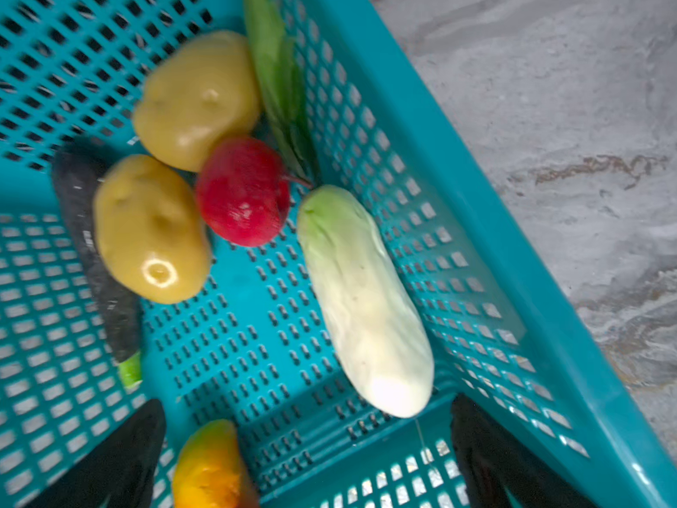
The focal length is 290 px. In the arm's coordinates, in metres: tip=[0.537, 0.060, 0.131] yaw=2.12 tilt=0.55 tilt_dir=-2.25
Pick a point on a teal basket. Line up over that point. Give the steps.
Teal basket: at (31, 70)
Going straight down, the gripper lands at: (331, 349)
Error right in the image ≈ -0.169 m
Error up in the image ≈ 0.151 m
Image right, in the arm's axes = (cos(yaw), sin(yaw)) = (cos(2.12), sin(2.12)) = (-0.522, 0.853)
Image up, in the arm's axes = (-sin(yaw), cos(yaw)) = (-0.853, -0.522)
Move = error right · image right + error up · image up = -0.169 · (-0.522, 0.853) + 0.151 · (-0.853, -0.522) = (-0.041, -0.223) m
New position = tip + move = (0.537, 0.060) + (-0.041, -0.223) = (0.496, -0.163) m
Distance to move = √((-0.041)² + (-0.223)²) = 0.227 m
Lined up before moving (within 0.02 m)? 0.227 ≥ 0.02, so no
